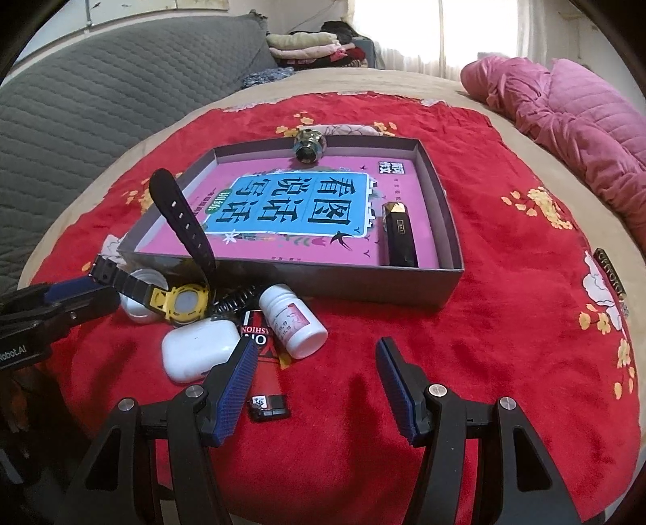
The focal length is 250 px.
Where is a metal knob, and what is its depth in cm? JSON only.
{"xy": [309, 146], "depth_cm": 27.8}
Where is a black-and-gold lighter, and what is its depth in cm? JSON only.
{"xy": [400, 236], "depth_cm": 17.0}
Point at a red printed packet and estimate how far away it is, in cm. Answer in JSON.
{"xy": [263, 331], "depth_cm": 16.4}
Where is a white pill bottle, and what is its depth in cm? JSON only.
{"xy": [293, 323], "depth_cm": 14.7}
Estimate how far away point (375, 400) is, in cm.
13.1
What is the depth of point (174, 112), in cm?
72.9
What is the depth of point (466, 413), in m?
0.065
